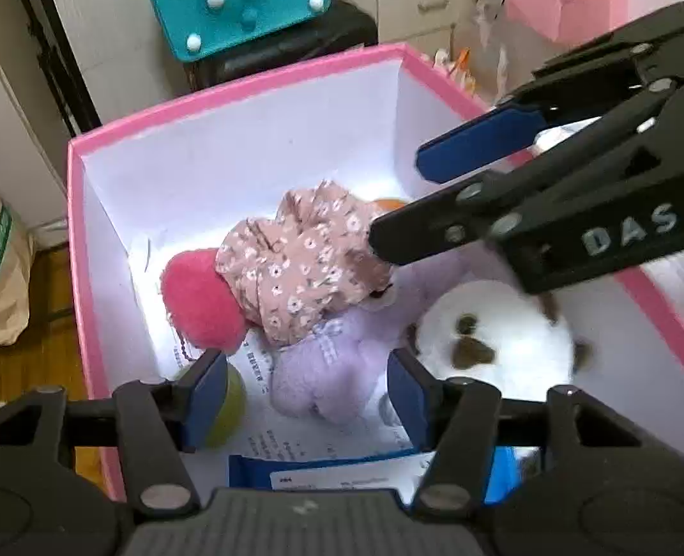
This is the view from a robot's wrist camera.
i need the depth for pixel 448,30
=> 46.6 inches
i need the depth for pixel 425,409
=> 4.2 inches
i need the depth for pixel 441,156
=> 7.6 inches
